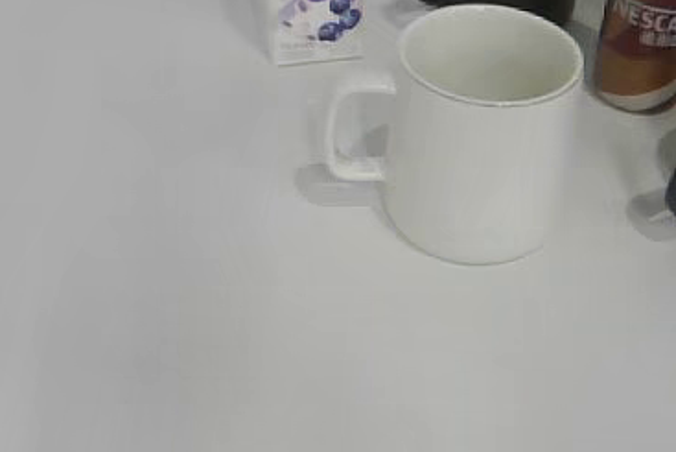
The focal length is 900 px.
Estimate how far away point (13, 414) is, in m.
0.350
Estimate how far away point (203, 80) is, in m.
0.507
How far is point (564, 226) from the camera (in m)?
0.448
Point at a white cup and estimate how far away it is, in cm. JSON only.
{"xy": [485, 83], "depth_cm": 43.9}
